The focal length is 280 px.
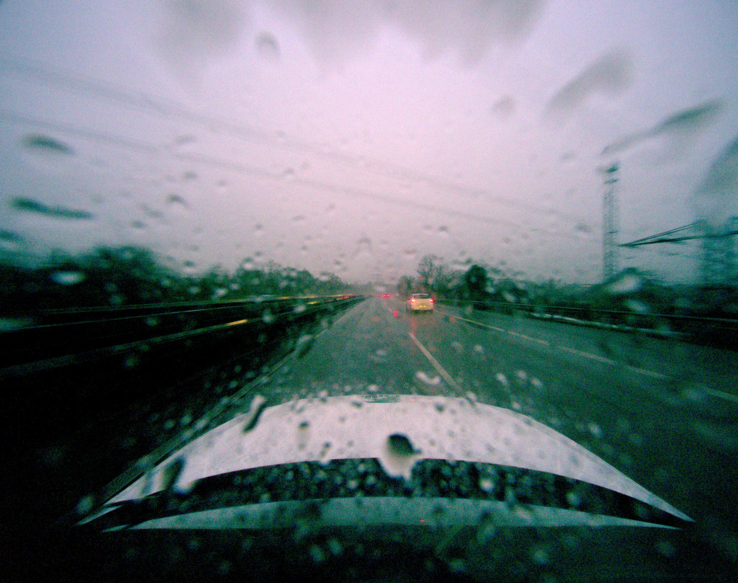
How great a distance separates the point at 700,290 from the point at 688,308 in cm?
137

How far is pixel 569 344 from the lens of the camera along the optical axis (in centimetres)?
766

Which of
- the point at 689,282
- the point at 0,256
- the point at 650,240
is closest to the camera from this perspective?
the point at 689,282

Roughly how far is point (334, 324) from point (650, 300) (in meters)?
14.3

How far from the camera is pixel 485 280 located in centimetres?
3569

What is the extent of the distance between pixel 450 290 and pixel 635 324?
35.3 meters

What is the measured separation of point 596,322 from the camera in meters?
12.0

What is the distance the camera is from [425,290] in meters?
19.4

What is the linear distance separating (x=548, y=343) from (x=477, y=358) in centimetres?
318

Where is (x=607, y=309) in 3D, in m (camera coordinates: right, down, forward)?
(9.63, 0.80, 11.39)

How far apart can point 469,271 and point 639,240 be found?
22610mm

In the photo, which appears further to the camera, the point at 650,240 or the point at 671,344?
the point at 650,240

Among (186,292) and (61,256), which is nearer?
(61,256)

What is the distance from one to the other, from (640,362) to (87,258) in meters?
35.0

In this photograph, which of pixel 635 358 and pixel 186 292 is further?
pixel 186 292

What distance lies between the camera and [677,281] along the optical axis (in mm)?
12099

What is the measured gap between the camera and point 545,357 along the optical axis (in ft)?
20.7

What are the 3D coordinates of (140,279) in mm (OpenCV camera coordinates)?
(-20770, -891, 24505)

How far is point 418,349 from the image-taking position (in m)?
7.41

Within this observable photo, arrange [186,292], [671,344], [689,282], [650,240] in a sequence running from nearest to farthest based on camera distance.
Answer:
[671,344] < [689,282] < [186,292] < [650,240]

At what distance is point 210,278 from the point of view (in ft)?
117

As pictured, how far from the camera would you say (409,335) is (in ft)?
32.3

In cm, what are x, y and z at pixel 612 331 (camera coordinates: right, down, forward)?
(893, 155, 1037)
